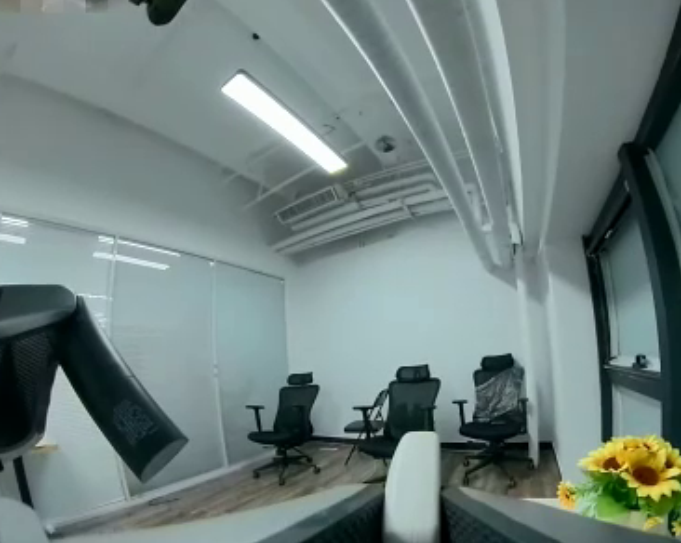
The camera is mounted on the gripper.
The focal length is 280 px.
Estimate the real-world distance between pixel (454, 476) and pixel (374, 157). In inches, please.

~128.7 in

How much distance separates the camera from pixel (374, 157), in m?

It's 3.073 m away.

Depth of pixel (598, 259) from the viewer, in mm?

The depth is 1273 mm.

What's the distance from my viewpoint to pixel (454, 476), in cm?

Looks like 177.5 cm.

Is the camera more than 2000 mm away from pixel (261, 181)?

Yes.

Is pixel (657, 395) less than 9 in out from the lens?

No.

